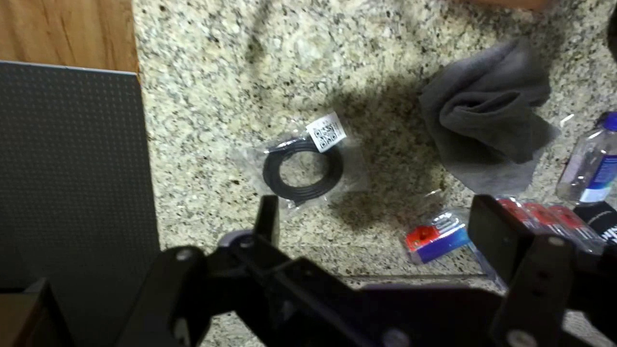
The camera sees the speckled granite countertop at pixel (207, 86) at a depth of 48.9 cm.
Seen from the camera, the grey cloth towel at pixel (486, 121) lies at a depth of 44.6 cm.
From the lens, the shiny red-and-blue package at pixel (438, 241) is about 68.6 cm away.
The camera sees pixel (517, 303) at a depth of 7.9 cm.
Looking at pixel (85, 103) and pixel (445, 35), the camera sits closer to pixel (445, 35).
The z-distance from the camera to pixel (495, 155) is 57.1 cm.
